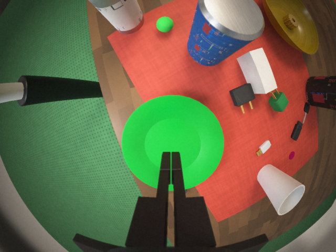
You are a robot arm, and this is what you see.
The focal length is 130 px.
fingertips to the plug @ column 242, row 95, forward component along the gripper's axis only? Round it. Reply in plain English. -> The axial distance from the jaws to the plug @ column 242, row 95 is 6 cm.
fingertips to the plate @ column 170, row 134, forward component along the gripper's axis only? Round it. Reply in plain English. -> The axial distance from the jaws to the plate @ column 170, row 134 is 7 cm.
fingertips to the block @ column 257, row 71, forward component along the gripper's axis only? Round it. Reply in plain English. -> The axial distance from the jaws to the block @ column 257, row 71 is 3 cm.
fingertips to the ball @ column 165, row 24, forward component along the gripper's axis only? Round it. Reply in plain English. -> The axial distance from the jaws to the ball @ column 165, row 24 is 5 cm.
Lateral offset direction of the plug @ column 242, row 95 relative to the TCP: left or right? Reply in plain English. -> Relative to the gripper, the plug @ column 242, row 95 is on the right.
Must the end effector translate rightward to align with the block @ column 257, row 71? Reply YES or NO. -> YES
